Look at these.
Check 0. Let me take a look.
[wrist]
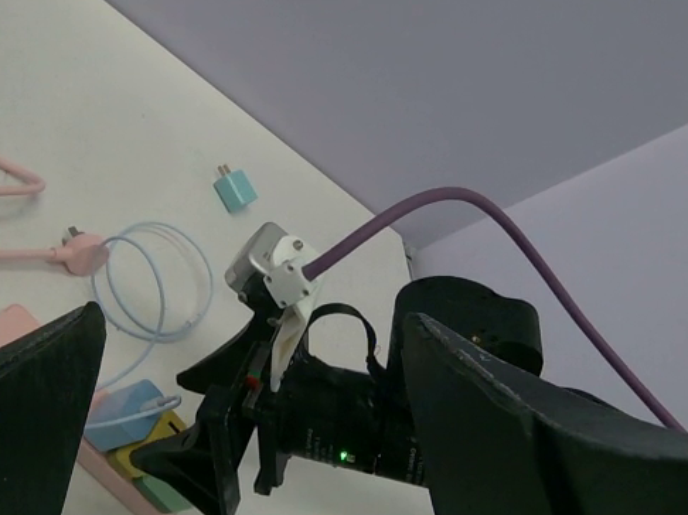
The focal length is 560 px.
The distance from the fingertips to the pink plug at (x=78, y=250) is 345 millimetres.
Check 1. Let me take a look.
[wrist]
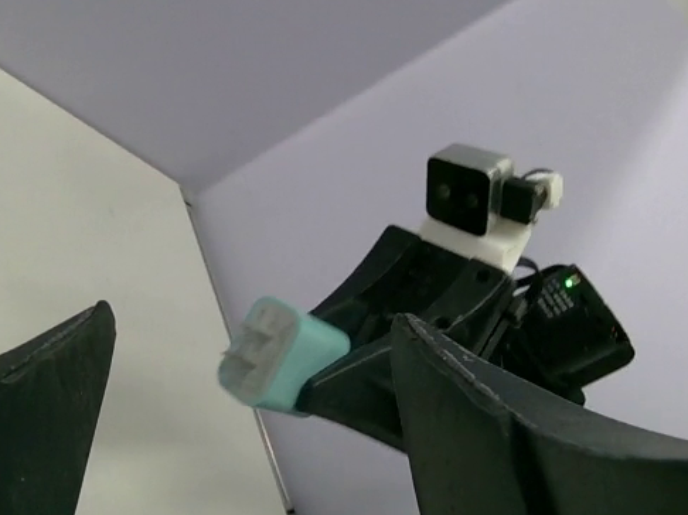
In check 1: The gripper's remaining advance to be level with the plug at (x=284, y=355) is 25 millimetres.
